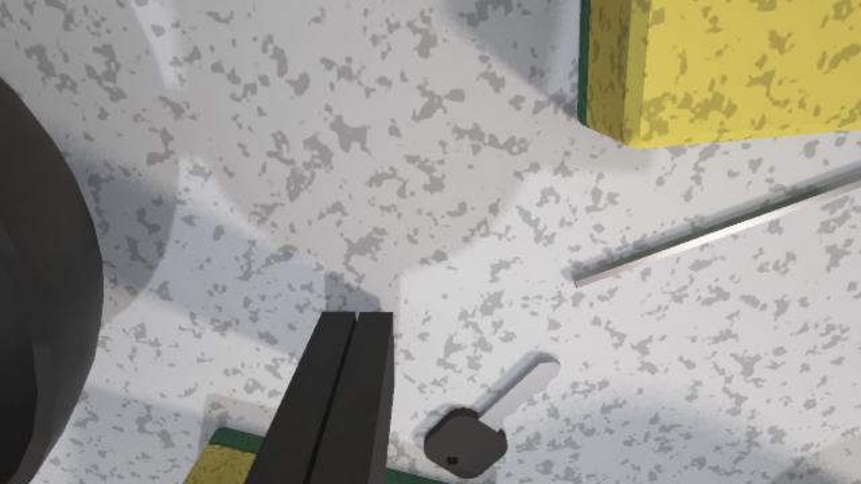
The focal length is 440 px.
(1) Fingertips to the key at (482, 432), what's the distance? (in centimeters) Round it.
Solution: 5 cm.
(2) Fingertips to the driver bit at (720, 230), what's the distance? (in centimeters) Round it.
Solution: 10 cm.
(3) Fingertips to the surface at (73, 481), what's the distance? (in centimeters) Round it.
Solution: 12 cm.
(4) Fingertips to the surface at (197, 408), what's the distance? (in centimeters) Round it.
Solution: 6 cm.
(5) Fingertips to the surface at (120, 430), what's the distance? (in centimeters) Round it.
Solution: 9 cm.
